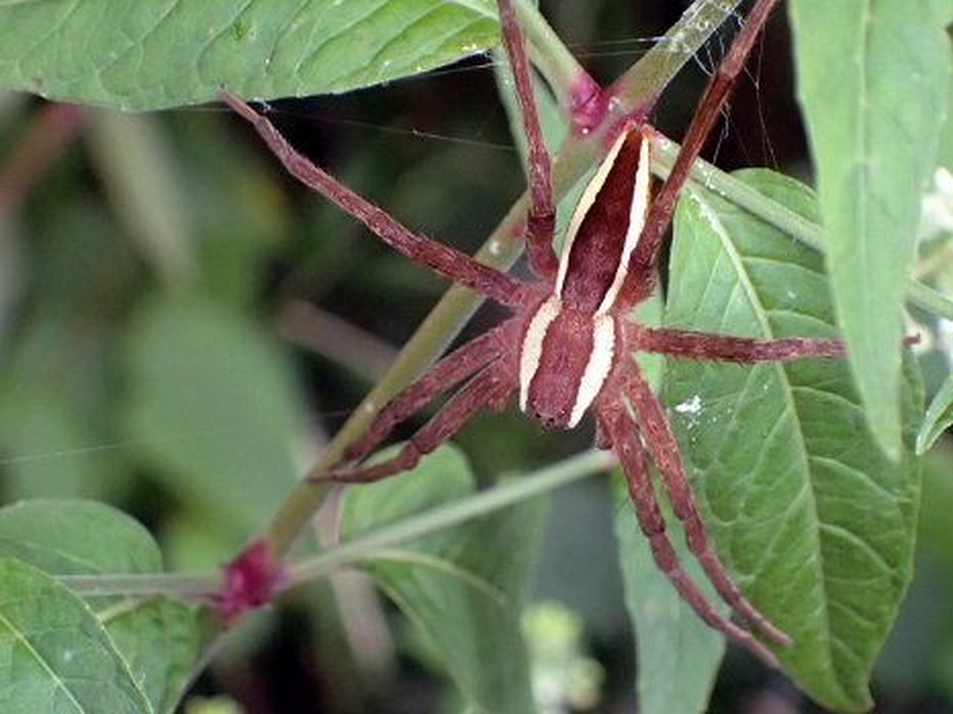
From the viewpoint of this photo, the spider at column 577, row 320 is 103 millimeters away.
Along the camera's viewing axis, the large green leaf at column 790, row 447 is 86 millimeters out.
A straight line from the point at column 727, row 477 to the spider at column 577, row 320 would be 20 millimeters long.
